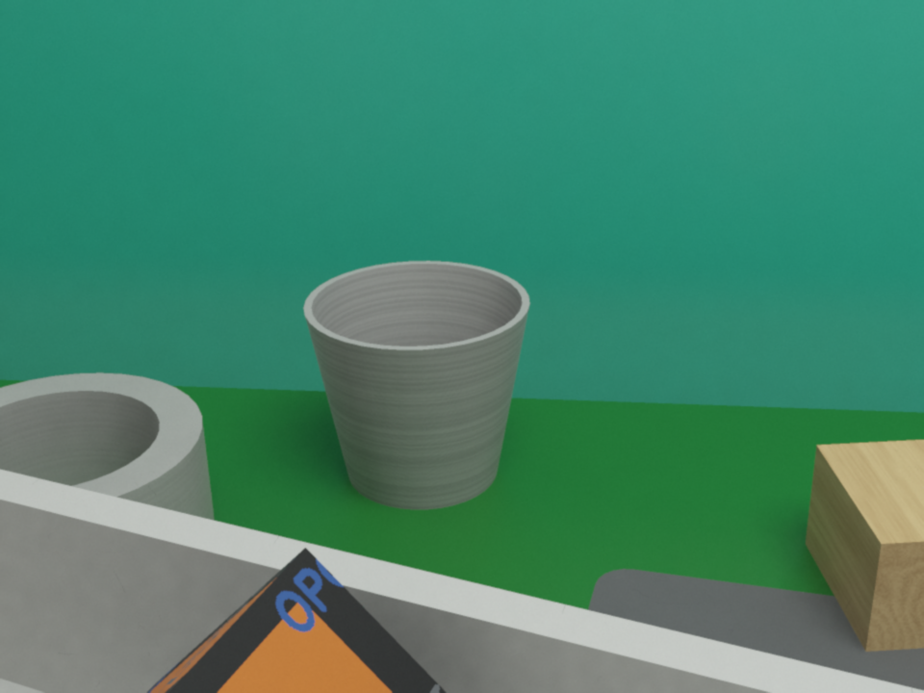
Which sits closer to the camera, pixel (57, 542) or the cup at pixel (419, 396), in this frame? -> pixel (57, 542)
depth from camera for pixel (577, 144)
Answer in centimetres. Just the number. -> 64.1
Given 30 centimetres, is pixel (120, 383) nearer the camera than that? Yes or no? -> no
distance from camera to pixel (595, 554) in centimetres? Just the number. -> 47.5
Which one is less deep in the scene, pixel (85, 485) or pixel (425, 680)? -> pixel (425, 680)
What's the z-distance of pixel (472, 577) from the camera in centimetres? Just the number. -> 46.4
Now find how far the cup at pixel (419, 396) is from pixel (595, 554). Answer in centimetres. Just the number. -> 8.9
